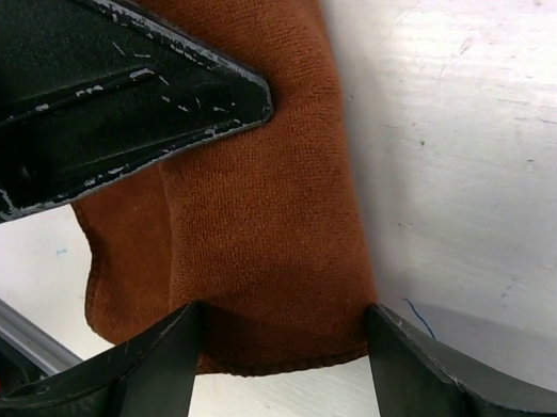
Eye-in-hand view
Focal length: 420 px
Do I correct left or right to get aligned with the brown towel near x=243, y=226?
Left, that's it.
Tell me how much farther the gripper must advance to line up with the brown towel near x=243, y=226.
That'd be 0.7 inches.
